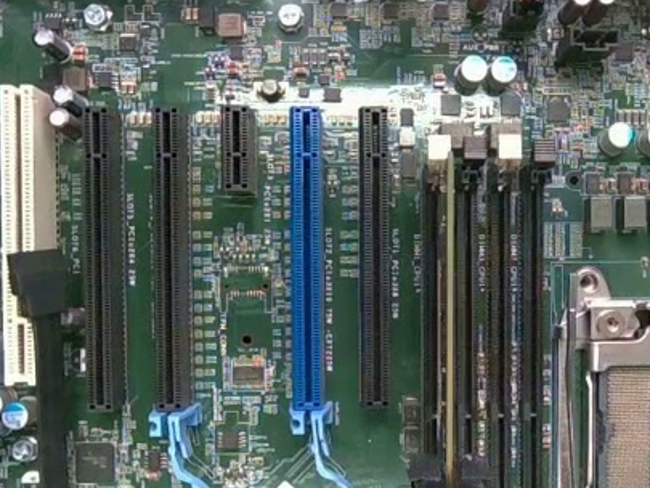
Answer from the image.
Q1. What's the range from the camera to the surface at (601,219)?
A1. Depth: 189mm.

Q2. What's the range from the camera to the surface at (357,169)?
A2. Depth: 199mm.

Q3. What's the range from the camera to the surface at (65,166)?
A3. Depth: 204mm.

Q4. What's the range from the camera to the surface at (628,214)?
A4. Depth: 188mm.

